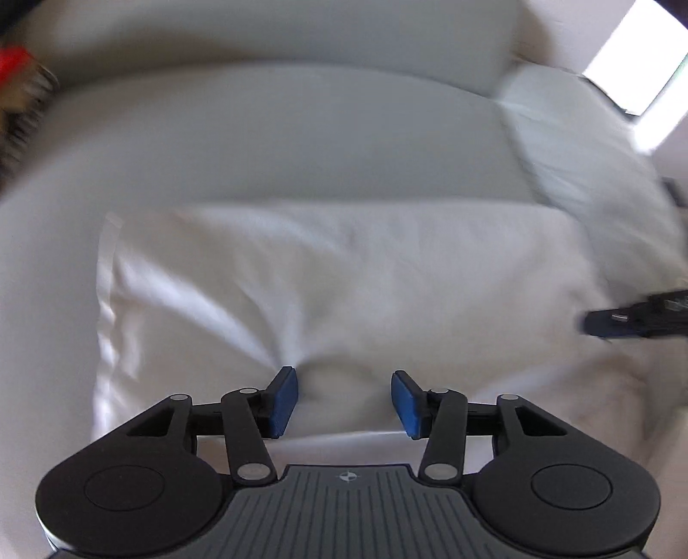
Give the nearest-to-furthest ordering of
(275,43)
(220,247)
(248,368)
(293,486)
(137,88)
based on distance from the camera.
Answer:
(293,486)
(248,368)
(220,247)
(137,88)
(275,43)

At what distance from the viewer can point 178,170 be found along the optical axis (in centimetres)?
21.6

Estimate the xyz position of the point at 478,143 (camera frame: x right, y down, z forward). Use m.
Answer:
(0.160, -0.201, 0.343)

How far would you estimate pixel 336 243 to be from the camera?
198 mm

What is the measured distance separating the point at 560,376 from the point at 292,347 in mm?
194

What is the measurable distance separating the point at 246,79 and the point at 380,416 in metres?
0.38

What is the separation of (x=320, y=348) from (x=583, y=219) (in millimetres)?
375

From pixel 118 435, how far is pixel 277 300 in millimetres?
116

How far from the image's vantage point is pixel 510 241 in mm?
253

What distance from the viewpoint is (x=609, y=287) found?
286 millimetres

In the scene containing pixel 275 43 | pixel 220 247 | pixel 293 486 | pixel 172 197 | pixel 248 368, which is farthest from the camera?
pixel 275 43

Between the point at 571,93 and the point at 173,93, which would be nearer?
the point at 173,93

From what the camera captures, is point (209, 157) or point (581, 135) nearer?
point (209, 157)

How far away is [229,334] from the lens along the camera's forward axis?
15.4 cm

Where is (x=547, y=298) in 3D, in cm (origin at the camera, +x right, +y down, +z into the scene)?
(16.6, -0.5, 23.4)

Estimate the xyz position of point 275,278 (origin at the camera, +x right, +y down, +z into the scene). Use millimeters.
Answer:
(-42, -14, 176)

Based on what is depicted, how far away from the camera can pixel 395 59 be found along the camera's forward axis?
393 millimetres

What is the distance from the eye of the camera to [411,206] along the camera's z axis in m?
0.23

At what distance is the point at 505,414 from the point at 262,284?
0.450ft

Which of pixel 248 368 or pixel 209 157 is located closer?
pixel 248 368

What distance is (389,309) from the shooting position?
18.6 centimetres

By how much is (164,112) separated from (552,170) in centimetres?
49.3

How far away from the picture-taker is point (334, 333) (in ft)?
0.56
